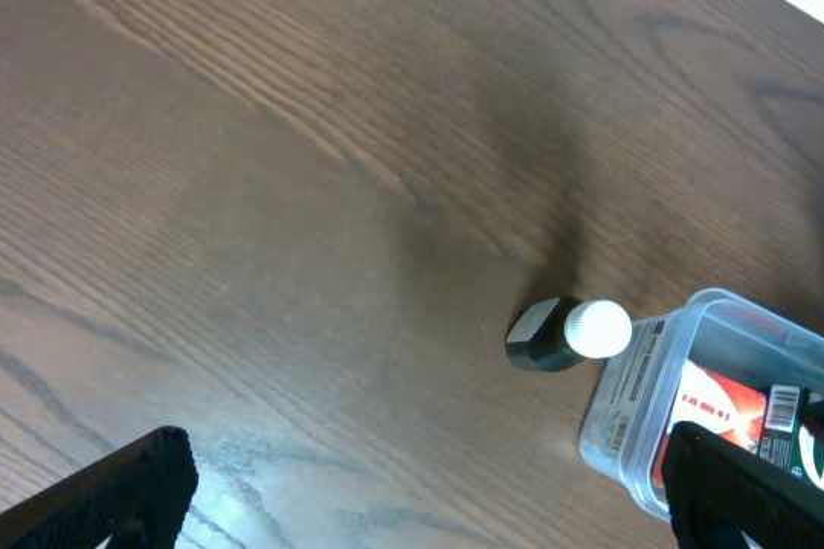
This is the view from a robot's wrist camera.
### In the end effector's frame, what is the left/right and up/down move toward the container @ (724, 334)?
199 millimetres right, 103 millimetres down

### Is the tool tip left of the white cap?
yes

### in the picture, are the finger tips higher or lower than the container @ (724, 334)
lower

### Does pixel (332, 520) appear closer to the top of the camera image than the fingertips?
no

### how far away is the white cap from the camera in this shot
257 millimetres

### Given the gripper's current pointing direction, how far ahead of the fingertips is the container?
200 millimetres

